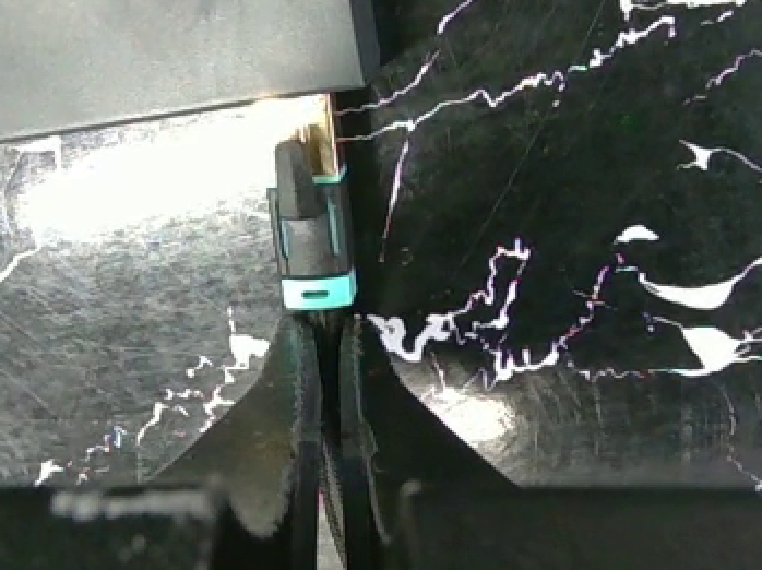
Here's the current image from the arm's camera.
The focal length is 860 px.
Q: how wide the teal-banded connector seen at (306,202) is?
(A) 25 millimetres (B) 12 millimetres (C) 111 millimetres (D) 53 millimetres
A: B
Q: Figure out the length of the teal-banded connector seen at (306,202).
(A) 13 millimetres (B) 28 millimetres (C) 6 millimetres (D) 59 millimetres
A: B
